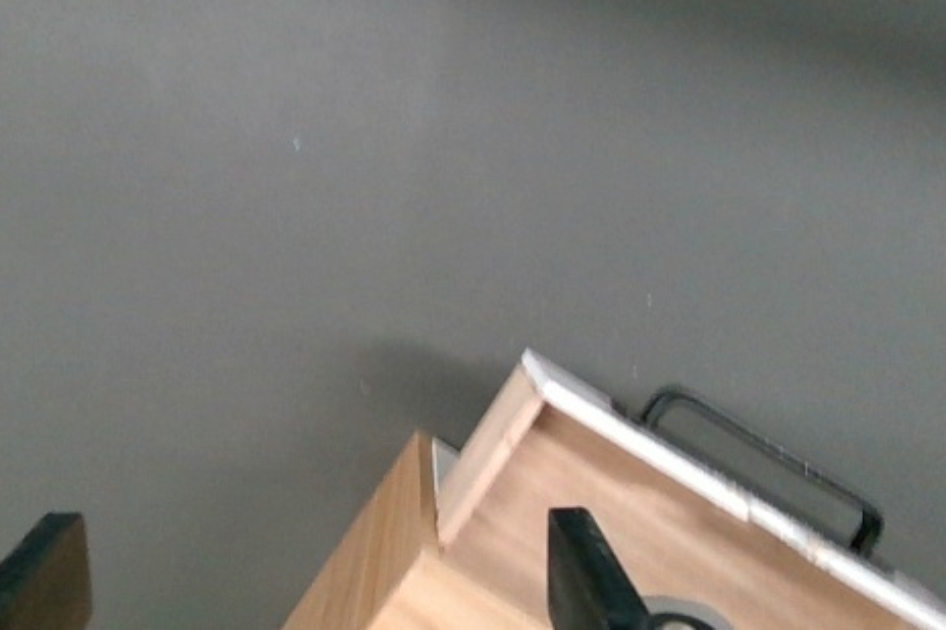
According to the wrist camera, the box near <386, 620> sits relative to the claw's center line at 166 millimeters down.
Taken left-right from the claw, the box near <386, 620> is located 18 millimeters to the right.
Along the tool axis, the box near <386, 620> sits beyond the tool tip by 271 millimeters.
